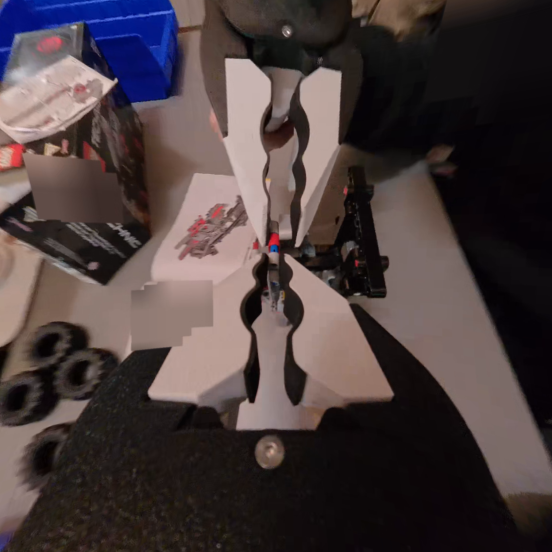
Query: Which of the spot at pixel (404, 113) and the spot at pixel (348, 503) is at the front, depth-wise? Answer in a sentence.
Result: Pretty sure it's the spot at pixel (348, 503).
Query: Quick one: depth of the spot at pixel (432, 405)? Tell me briefly.
Result: Somewhere near 6.2 cm.
Query: Calculate the distance from the spot at pixel (404, 113) to the spot at pixel (412, 376). Tell me briefly.
Result: Roughly 33.5 cm in a straight line.
Query: What is the depth value of the spot at pixel (465, 198)? Answer in a sentence.
Result: The depth is 34.5 cm.
Query: If I'm looking through this camera, how far away is the spot at pixel (412, 376)? Answer in a sentence.
Result: The camera is 6.9 cm from the spot at pixel (412, 376).
Query: How far away does the spot at pixel (527, 148) sit from the point where this was shot? Tell me briefly.
Result: Looks like 25.3 cm.
Query: How far is the spot at pixel (199, 168) from me, looking through this camera? Tell me briefly.
Result: About 41.1 cm from the camera.
